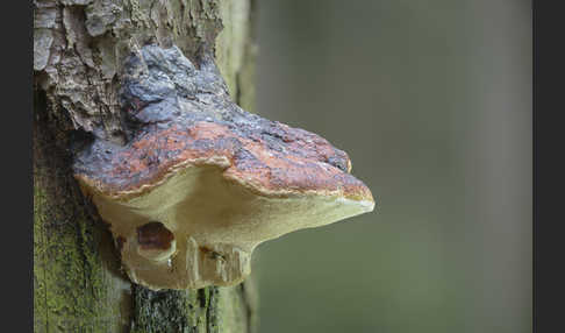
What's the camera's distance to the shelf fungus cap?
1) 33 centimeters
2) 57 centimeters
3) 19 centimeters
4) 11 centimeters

1)

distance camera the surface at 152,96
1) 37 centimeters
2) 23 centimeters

1)

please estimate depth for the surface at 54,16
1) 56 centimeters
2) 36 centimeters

2)

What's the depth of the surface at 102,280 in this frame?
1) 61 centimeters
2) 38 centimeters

2)

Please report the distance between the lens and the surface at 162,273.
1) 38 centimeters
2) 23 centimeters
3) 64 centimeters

1)

